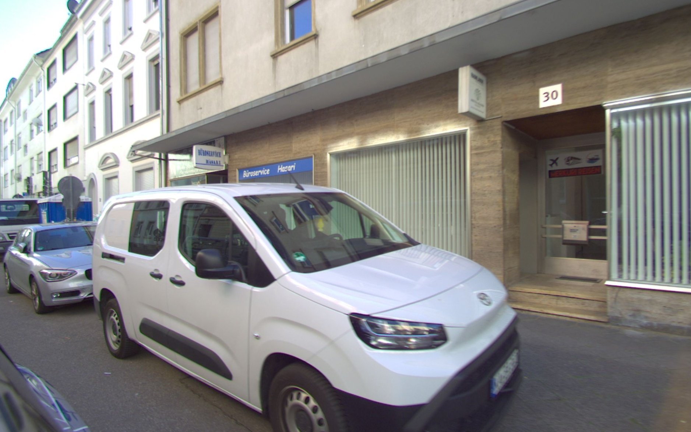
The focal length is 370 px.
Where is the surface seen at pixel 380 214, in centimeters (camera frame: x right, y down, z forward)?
(32, -1, 344)

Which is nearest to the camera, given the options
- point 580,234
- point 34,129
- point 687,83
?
point 687,83

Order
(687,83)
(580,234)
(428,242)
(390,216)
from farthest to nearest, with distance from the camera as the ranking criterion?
(580,234), (687,83), (390,216), (428,242)

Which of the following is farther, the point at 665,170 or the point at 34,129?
the point at 34,129

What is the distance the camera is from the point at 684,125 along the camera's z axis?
409 cm

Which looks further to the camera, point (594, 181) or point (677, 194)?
point (594, 181)

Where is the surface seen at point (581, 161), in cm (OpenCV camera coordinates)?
(390, -87, 611)

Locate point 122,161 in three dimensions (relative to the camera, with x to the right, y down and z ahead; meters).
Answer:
(-9.51, -2.26, 15.52)

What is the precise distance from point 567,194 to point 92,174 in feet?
66.8

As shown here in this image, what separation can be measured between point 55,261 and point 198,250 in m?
2.64

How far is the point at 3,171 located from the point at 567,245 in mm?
52695

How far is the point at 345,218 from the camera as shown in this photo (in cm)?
299

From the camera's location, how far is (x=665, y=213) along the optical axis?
15.1ft

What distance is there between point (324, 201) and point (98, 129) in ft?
63.1

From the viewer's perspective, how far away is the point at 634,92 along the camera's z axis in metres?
4.21

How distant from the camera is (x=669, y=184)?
415 cm

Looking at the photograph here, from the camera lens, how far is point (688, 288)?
3.91 meters

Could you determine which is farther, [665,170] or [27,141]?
[27,141]

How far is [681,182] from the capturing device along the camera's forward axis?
404cm

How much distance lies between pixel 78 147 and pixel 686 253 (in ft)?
80.2

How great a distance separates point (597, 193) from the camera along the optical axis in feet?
32.6

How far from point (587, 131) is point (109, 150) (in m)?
18.2

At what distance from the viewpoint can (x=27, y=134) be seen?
99.2 feet
